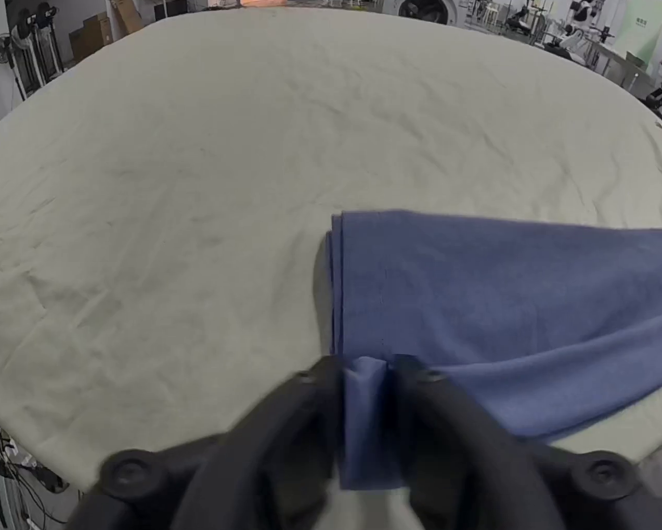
The estimated depth of pixel column 284, row 212 from the camera is 18.0 centimetres.
Weighing pixel column 419, row 35 against pixel column 321, row 138 for camera distance, the nearer is pixel column 321, row 138.
Along the camera's viewing axis, pixel column 470, row 78 is 36.0 centimetres out.
The distance separating pixel column 284, row 212 and pixel column 371, row 113 is roughly 15.7 centimetres.
Measured from the camera, the closer of pixel column 589, row 20 and pixel column 410, row 205 is pixel column 410, row 205.
